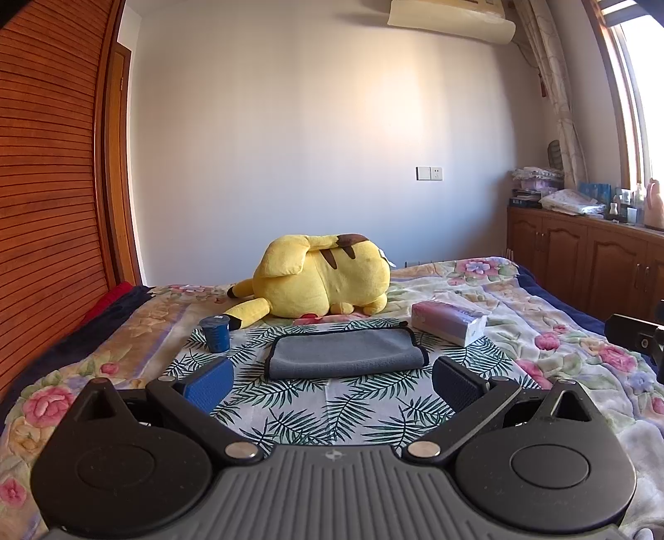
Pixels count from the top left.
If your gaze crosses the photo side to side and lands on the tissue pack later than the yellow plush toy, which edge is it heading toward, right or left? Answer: Right.
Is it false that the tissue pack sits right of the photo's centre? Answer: No.
